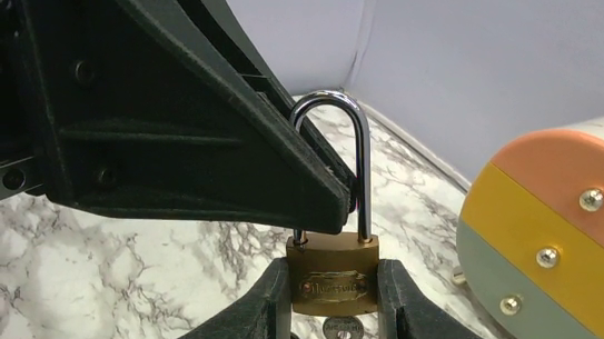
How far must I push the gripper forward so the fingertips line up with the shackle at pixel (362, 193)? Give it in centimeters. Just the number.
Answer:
1.0
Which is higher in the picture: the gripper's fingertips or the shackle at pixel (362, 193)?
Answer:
the shackle at pixel (362, 193)
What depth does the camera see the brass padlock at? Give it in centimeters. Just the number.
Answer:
14.0
